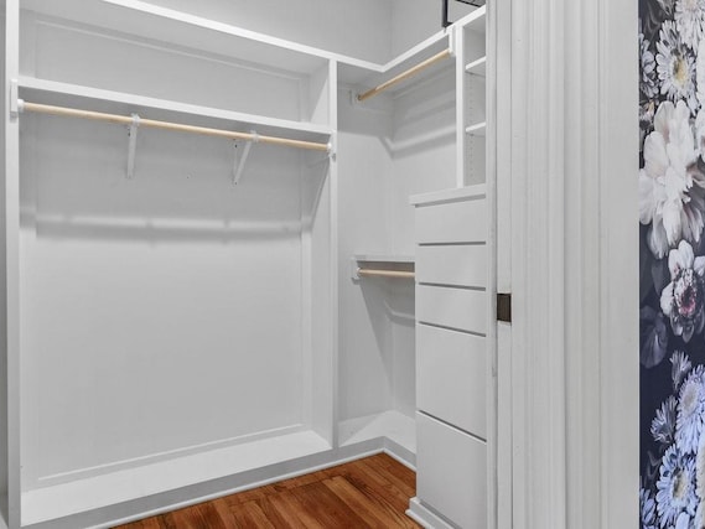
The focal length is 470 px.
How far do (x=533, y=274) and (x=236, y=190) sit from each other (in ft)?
5.56

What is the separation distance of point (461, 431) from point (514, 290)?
78 cm

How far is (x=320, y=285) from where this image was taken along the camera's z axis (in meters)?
2.46

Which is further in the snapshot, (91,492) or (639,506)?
(91,492)

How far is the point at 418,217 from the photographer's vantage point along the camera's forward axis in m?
1.83

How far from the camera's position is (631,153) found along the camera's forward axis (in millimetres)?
1006

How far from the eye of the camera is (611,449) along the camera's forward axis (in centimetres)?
97

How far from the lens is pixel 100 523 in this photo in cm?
179

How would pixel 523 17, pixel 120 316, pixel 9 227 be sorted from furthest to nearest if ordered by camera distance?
pixel 120 316, pixel 9 227, pixel 523 17

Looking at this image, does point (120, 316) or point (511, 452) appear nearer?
point (511, 452)

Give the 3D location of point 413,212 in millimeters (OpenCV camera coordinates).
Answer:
(350, -300, 2705)

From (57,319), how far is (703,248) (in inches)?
90.3

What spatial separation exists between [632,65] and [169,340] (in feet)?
6.67

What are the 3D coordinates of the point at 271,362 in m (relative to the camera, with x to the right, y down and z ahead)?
(-0.43, 0.52, 2.47)

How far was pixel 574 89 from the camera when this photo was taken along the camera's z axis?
38.4 inches

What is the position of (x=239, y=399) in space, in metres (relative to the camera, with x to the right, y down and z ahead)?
(-0.57, 0.69, 2.37)

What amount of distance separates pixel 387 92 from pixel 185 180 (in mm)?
1317

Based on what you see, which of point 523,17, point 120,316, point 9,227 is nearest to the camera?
point 523,17

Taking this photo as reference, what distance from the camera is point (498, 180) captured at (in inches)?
44.0

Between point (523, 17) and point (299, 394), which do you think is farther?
point (299, 394)

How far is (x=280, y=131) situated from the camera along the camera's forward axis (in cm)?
225

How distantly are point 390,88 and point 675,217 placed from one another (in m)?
1.89

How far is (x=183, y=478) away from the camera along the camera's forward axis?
2007mm
